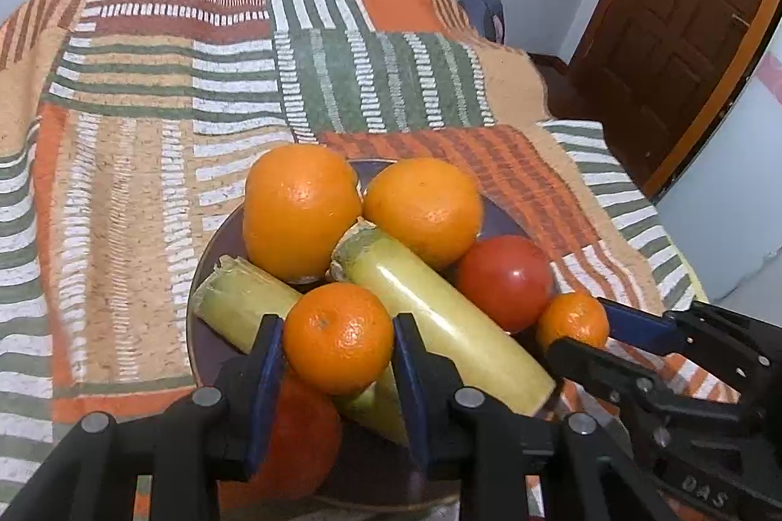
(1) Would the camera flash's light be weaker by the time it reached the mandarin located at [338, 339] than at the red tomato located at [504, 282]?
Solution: no
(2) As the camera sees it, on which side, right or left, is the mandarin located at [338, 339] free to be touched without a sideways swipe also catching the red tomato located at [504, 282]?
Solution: left
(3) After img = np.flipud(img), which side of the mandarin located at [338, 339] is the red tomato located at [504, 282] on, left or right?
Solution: right
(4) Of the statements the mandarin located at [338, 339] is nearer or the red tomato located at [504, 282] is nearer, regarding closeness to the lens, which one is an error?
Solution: the red tomato is nearer
